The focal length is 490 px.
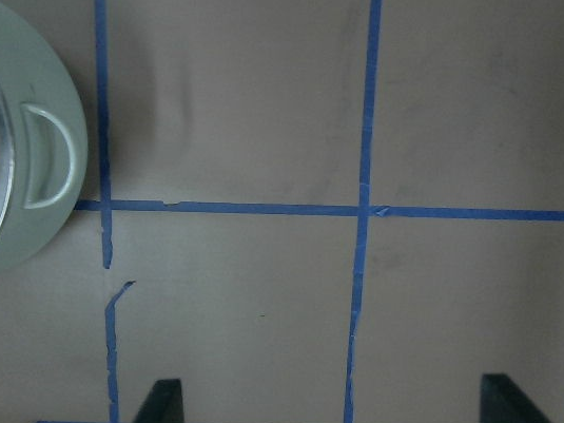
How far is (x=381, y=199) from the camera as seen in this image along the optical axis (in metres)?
0.457

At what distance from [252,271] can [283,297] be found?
0.040 m

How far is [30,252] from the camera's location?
406 mm

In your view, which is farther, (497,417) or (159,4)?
(159,4)

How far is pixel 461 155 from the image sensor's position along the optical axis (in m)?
0.447

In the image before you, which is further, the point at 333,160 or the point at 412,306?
the point at 412,306

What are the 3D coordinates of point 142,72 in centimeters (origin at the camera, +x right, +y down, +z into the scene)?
(-12.3, -12.4, 43.7)

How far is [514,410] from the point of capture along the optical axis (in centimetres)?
12.1

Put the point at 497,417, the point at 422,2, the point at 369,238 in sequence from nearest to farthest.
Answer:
the point at 497,417 → the point at 422,2 → the point at 369,238

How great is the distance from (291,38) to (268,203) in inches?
5.85

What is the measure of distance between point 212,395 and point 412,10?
41.5 cm

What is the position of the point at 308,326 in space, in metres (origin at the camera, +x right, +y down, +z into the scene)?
(0.026, 0.114, 0.486)

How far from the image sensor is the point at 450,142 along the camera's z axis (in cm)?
44.5

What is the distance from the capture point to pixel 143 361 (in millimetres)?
497

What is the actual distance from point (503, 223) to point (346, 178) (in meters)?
0.156

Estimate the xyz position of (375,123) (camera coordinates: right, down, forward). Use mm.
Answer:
(85, -79, 443)

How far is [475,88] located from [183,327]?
1.170ft

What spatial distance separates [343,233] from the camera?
46.5 centimetres

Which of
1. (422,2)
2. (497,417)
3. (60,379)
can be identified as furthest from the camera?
(60,379)

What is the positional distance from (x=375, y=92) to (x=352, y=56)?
0.123ft

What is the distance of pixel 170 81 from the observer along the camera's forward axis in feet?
1.438

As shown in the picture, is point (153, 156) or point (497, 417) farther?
point (153, 156)

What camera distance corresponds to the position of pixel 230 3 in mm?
423
